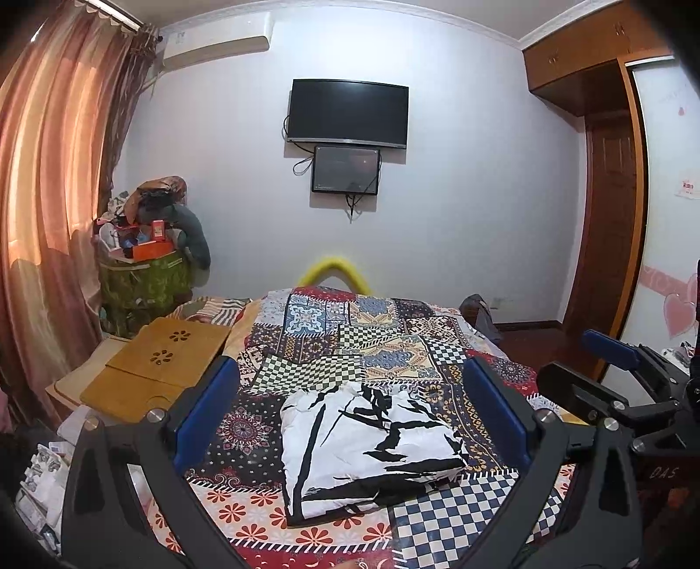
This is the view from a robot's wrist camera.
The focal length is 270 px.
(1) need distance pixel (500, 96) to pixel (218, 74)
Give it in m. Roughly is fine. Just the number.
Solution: 2.1
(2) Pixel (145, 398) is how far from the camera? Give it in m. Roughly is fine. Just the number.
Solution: 0.5
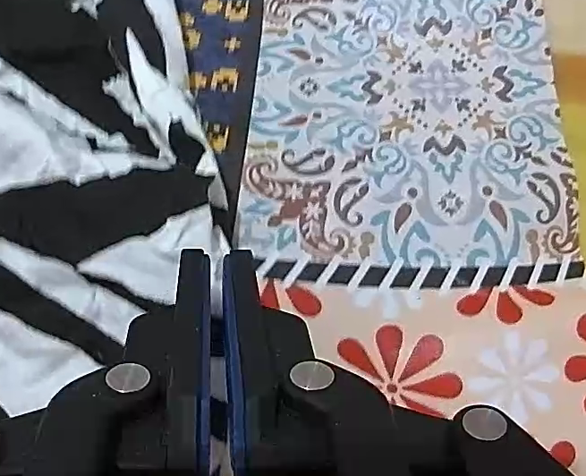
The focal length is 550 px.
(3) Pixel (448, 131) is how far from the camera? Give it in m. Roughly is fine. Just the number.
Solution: 0.2
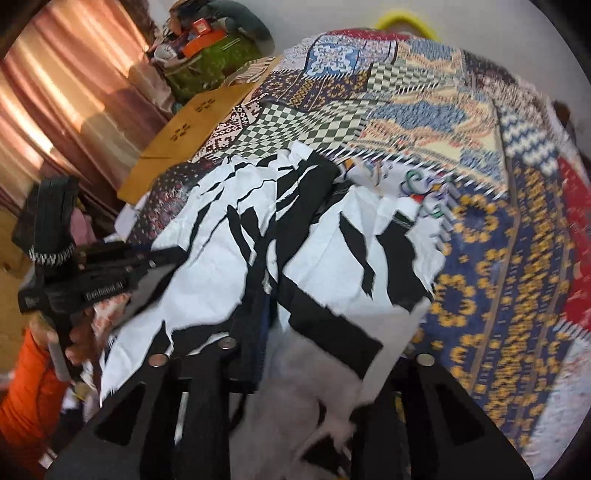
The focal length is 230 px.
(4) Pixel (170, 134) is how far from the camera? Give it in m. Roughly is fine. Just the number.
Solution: 0.6
